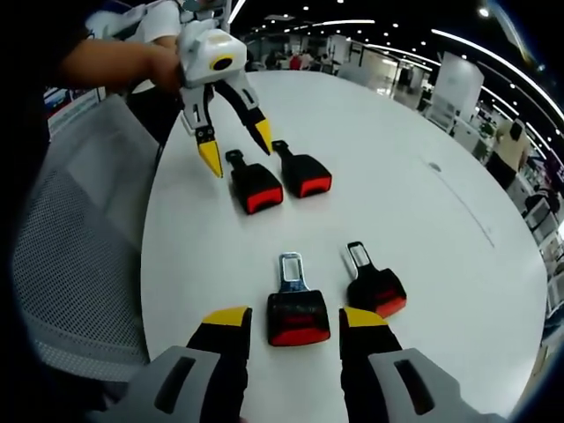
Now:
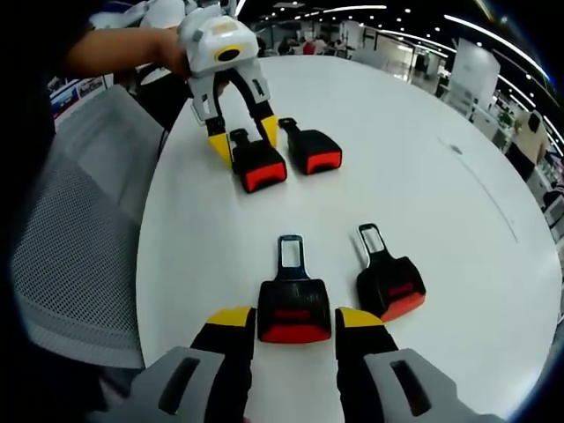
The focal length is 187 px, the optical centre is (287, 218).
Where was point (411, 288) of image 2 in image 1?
[393, 294]
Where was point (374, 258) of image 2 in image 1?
[361, 271]
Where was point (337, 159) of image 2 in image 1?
[327, 183]
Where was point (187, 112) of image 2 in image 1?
[179, 124]
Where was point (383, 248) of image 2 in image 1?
[369, 262]
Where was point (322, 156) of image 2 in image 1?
[314, 181]
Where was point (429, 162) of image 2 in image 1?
[409, 182]
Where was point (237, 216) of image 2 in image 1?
[238, 235]
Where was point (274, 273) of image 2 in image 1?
[277, 286]
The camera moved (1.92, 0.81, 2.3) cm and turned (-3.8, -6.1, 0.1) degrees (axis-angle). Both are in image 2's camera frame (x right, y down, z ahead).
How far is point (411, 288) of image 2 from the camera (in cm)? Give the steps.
Match in image 1: (393, 294)
Lens distortion: too large to triangulate
Depth by eye ≈ 11.1 cm
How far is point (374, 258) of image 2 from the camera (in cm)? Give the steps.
Match in image 1: (361, 271)
Lens distortion: too large to triangulate
Depth by eye ≈ 14.3 cm
